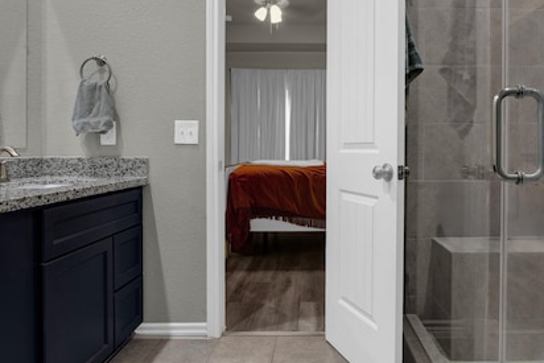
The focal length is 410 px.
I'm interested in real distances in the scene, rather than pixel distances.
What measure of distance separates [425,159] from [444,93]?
330 millimetres

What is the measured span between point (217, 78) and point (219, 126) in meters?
0.25

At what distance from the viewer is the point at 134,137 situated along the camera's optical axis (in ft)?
7.49

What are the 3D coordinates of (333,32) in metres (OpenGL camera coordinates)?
(0.31, 0.75, -2.00)

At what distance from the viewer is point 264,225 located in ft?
12.4

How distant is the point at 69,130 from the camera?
2.33 metres

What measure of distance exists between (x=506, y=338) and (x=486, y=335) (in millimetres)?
114

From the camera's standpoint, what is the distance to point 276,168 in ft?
12.4

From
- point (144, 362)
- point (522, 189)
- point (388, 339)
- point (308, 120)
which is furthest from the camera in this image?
point (308, 120)

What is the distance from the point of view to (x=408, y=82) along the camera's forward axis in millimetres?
1814

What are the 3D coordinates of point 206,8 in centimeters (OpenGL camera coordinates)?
(-34, 92, -218)

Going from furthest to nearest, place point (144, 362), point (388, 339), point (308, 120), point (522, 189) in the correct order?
point (308, 120), point (144, 362), point (388, 339), point (522, 189)

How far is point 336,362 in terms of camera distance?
1980mm

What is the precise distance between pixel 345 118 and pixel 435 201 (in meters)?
0.59

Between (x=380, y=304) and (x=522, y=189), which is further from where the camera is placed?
(x=380, y=304)

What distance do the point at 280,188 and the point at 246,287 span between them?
906mm

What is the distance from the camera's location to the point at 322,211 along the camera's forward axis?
11.7ft

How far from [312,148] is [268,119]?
0.83m

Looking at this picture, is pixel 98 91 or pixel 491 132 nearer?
pixel 491 132

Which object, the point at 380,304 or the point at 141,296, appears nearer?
the point at 380,304

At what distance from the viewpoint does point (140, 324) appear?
2329 mm

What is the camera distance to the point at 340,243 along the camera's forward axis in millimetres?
2015

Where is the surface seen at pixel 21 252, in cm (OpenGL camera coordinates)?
(-78, -22, -142)
